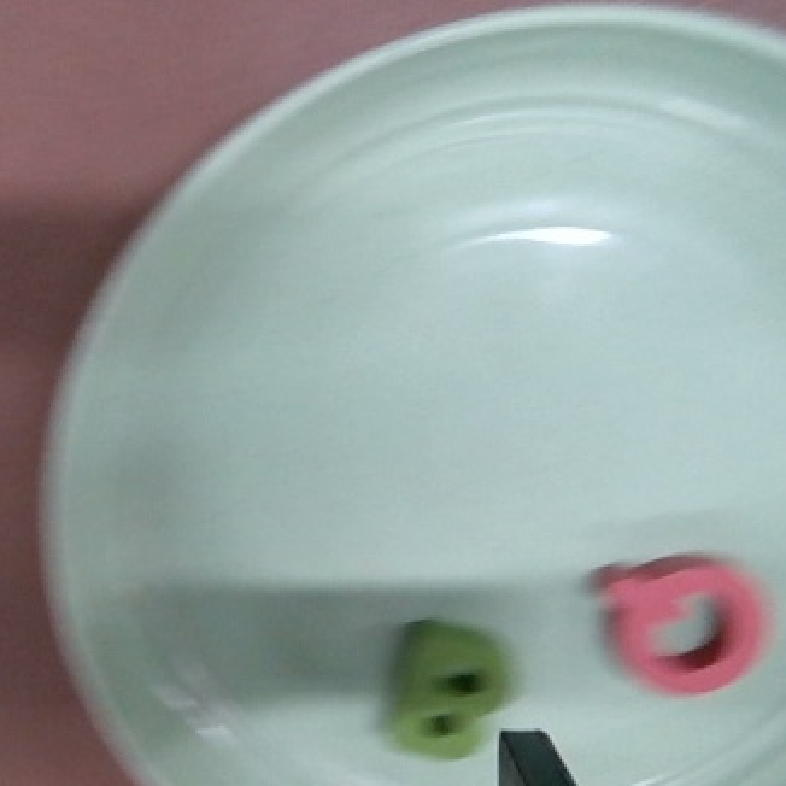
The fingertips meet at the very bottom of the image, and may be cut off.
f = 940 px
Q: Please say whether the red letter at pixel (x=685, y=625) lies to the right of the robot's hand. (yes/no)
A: yes
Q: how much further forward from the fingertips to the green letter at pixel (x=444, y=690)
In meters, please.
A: about 0.044 m
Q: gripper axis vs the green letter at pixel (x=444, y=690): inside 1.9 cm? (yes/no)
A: no
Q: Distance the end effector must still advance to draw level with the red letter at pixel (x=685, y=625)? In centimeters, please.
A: about 4.3 cm
